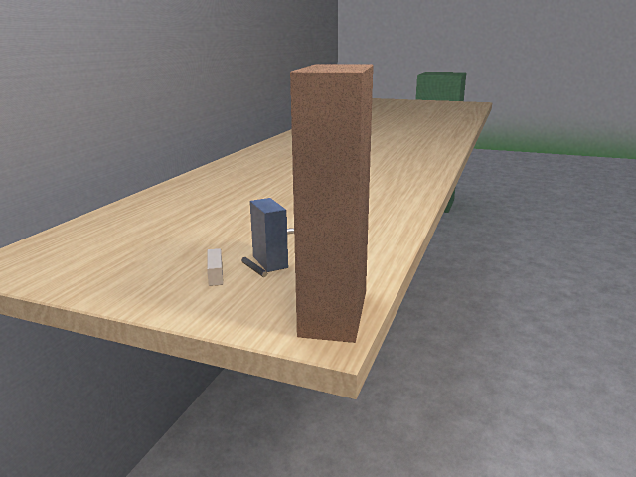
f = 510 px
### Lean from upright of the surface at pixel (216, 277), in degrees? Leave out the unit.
0

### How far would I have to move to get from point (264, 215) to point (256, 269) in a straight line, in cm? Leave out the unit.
7.0

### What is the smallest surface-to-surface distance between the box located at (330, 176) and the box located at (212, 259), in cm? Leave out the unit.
10.9

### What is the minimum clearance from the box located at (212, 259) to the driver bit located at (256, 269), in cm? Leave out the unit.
2.4

